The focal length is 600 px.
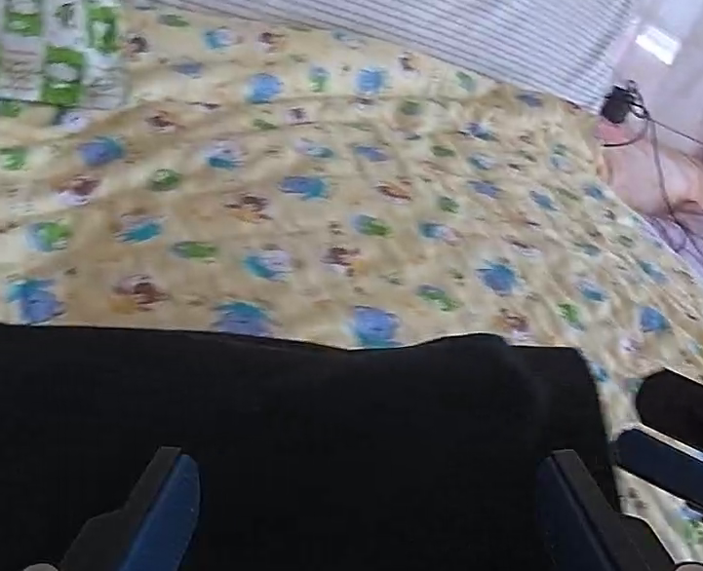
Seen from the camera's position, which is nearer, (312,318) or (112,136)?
(312,318)

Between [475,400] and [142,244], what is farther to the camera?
[142,244]

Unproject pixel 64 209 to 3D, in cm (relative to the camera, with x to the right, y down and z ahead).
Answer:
(-18.0, -4.8, 34.6)

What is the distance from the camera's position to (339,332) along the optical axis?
0.33 m

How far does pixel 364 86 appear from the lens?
1.991ft

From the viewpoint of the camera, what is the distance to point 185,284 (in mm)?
324

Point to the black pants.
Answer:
(223, 524)

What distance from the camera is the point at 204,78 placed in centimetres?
49.3

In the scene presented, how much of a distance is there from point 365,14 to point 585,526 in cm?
63.8

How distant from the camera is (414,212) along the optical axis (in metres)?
0.45

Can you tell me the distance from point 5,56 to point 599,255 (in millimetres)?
525

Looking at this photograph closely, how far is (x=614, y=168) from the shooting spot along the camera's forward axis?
1040 millimetres

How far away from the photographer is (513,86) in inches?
28.92

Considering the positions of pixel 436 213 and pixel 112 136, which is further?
pixel 436 213

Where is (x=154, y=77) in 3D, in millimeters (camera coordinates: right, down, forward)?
(-167, -176, 468)

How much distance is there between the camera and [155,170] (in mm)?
395

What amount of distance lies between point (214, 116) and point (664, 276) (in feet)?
1.48

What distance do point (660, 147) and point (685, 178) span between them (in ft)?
0.33

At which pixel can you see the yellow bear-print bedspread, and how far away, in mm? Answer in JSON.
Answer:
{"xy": [181, 189], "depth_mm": 388}
